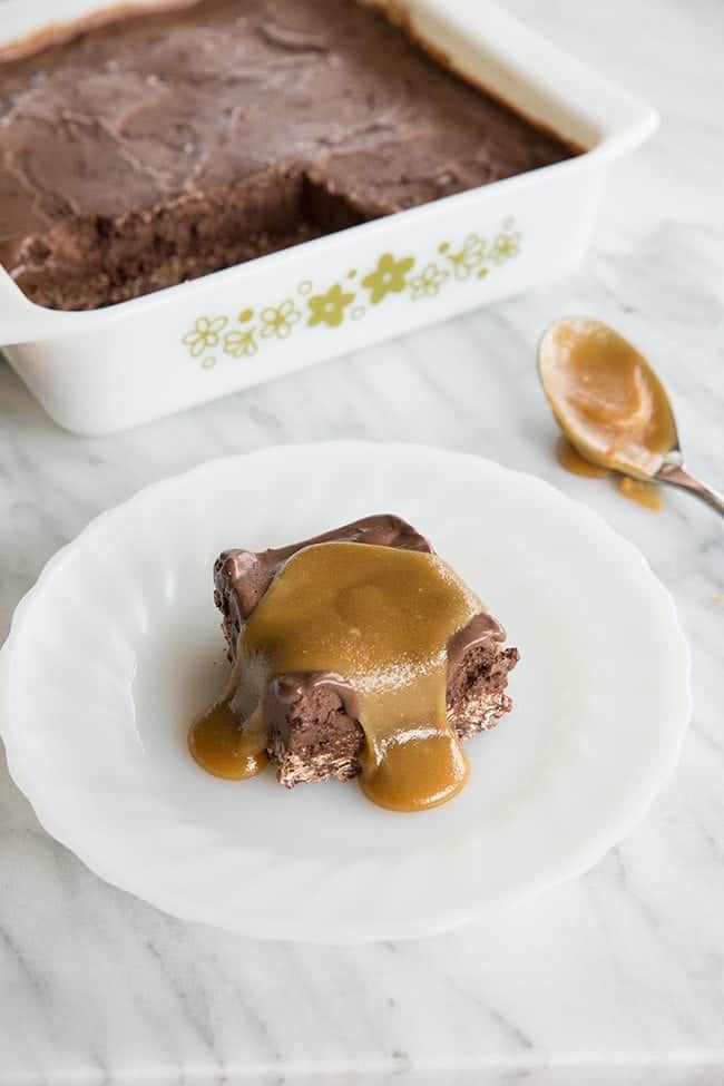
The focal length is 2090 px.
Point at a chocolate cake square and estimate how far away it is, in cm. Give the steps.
Location: (328, 696)
Opposite edges: (225, 634), (510, 701)
Apparent span = √((510 − 225)² + (701 − 634)²) = 293 px
Actual span ≈ 7.2 cm
Depth = focal length × actual span / apparent span = 2090 × 7.2 / 293 = 51.4 cm
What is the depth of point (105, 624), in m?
0.55
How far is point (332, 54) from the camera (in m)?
0.75
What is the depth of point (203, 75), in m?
0.73
